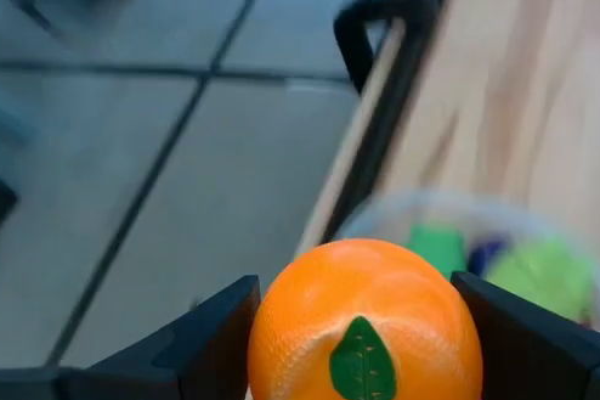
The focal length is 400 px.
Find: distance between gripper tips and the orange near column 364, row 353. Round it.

That's about 0.04 m.

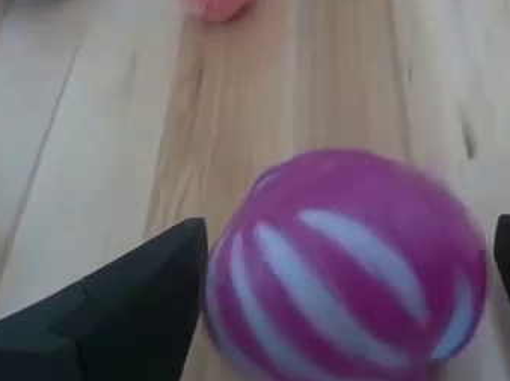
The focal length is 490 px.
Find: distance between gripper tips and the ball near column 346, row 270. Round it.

That's about 0.03 m.

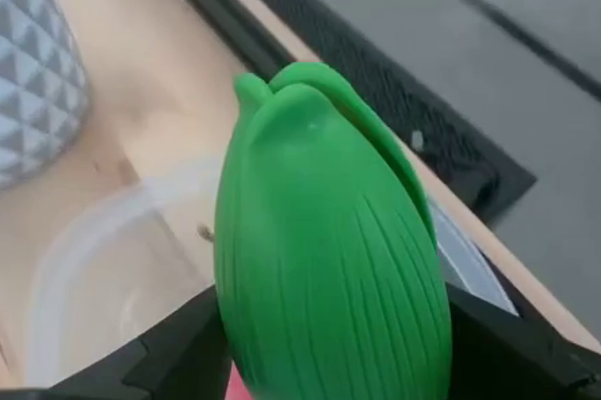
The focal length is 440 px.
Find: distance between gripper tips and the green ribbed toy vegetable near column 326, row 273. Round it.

That's about 0.04 m.

